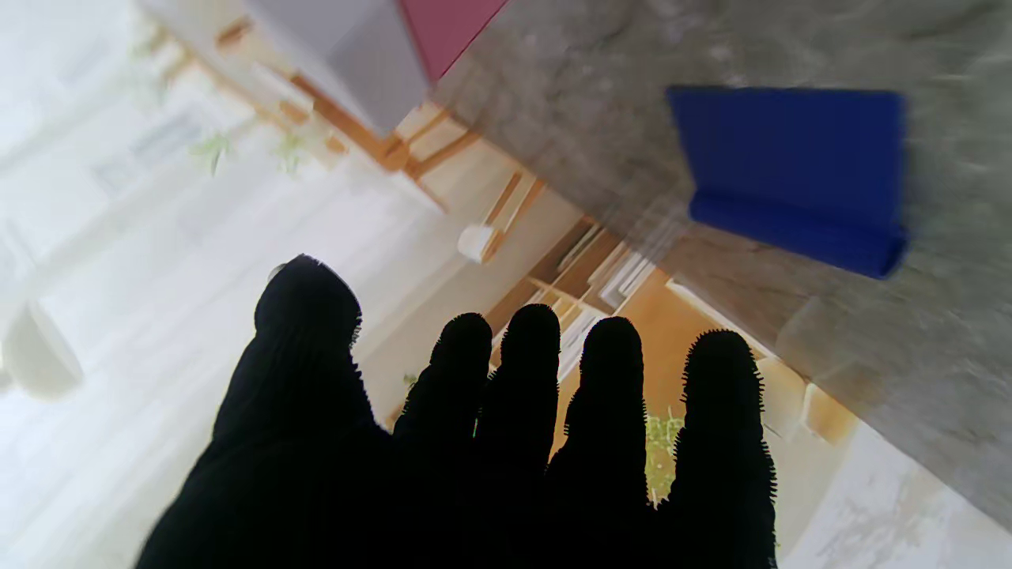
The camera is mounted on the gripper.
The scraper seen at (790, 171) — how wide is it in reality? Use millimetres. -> 108 millimetres
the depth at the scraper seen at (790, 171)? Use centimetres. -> 22.0 centimetres
